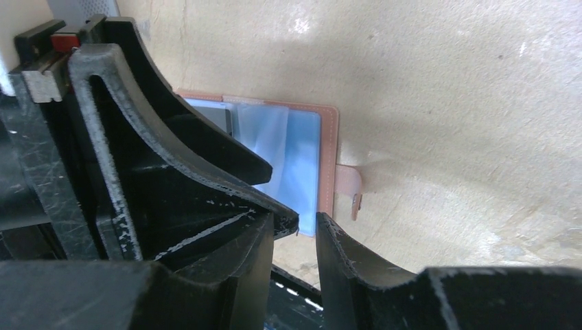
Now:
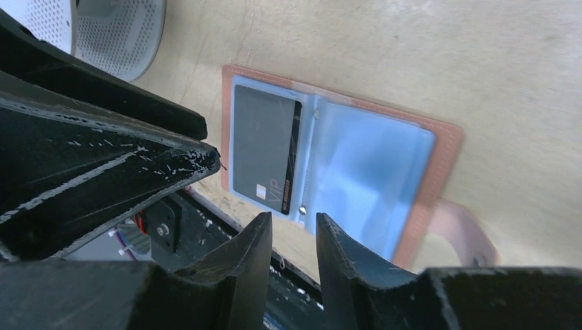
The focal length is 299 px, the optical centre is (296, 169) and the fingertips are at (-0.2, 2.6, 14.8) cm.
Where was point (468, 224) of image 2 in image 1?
[359, 181]
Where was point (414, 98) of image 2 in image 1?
[304, 92]
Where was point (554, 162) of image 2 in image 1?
[398, 120]
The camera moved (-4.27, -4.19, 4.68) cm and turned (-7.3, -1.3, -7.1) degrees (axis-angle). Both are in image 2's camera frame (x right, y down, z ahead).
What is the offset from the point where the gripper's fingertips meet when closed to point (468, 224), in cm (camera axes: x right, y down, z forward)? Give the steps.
Match in image 1: (359, 181)
Lens distortion: small
Corrected for the turn = (359, 181) rotated by (7.3, 1.3, 7.1) degrees = (367, 151)
Parallax in x = 367 - 468 = -101 px
Pixels from centre = 367 - 296 = 71 px
Depth = (focal length × move right - pixels from centre × move ahead) / parallax = (299 × (-4.27) - 71 × 4.68) / (-101) = (-1276.73 - 332.28) / (-101) = -1609.01 / (-101) = 15.9 cm
Right of the camera = (x - centre x) × depth / focal length = (468 - 296) × 15.9 / 299 = 9.1 cm
Down from the camera = (y - centre y) × depth / focal length = (224 - 169) × 15.9 / 299 = 2.9 cm
From the fingertips = (right, down, depth) - fingertips = (9.1, 2.9, 15.9) - (-0.2, 2.6, 14.8) = (9.3, 0.3, 1.1) cm
Between the fingers? no
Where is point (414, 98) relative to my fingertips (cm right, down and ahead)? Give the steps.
Match in image 1: (304, 92)
Lens distortion: small
Corrected for the turn = (304, 92) rotated by (7.3, 1.3, 7.1) degrees = (324, 52)
Parallax in x = 324 - 414 = -90 px
Pixels from centre = 324 - 296 = 28 px
Depth = (focal length × move right - pixels from centre × move ahead) / parallax = (299 × (-4.27) - 28 × 4.68) / (-90) = (-1276.73 - 131.04) / (-90) = -1407.77 / (-90) = 15.6 cm
Right of the camera = (x - centre x) × depth / focal length = (414 - 296) × 15.6 / 299 = 6.2 cm
Down from the camera = (y - centre y) × depth / focal length = (98 - 169) × 15.6 / 299 = -3.7 cm
From the fingertips = (right, down, depth) - fingertips = (6.2, -3.7, 15.6) - (-0.2, 2.6, 14.8) = (6.4, -6.3, 0.8) cm
Between the fingers? no
